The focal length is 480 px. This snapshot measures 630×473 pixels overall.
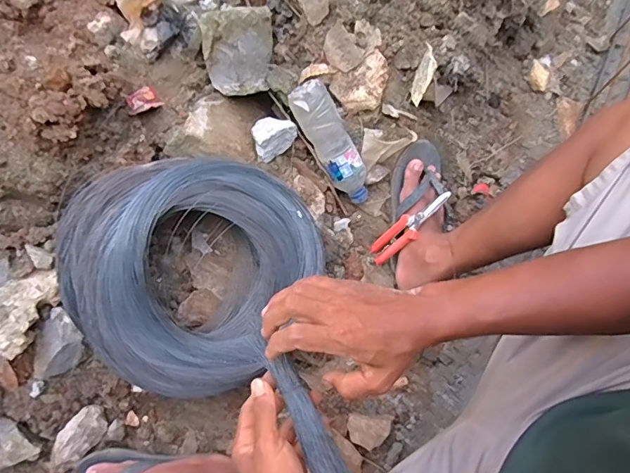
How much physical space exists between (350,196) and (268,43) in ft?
0.930

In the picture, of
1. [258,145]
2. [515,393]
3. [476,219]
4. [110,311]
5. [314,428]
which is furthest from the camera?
[258,145]

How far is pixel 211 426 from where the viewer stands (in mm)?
801

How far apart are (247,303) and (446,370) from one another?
1.307 ft

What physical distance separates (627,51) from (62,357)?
1215 millimetres

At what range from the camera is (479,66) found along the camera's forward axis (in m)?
0.807

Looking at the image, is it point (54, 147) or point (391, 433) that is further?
point (391, 433)

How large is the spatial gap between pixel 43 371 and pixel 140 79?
0.489m

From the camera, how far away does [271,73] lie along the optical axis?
80.9 centimetres

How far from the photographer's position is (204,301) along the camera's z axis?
0.800 meters

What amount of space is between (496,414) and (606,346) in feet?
0.442

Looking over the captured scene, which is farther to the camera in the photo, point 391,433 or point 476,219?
point 391,433

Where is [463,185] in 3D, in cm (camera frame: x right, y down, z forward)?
(28.8, -9.9, 92.5)

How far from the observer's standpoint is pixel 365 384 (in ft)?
1.465

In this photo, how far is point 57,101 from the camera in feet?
2.283

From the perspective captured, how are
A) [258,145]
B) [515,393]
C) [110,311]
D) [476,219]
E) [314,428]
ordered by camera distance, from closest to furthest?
1. [314,428]
2. [515,393]
3. [110,311]
4. [476,219]
5. [258,145]

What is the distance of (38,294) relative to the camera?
2.337ft

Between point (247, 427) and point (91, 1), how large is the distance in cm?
72.1

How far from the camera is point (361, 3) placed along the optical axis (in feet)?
2.559

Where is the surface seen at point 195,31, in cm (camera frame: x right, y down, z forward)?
(-19.2, -33.1, 77.0)

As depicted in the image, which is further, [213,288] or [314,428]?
[213,288]

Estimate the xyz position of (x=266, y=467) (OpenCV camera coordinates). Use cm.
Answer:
(-4.2, 20.3, 41.8)

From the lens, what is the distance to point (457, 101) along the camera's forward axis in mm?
876
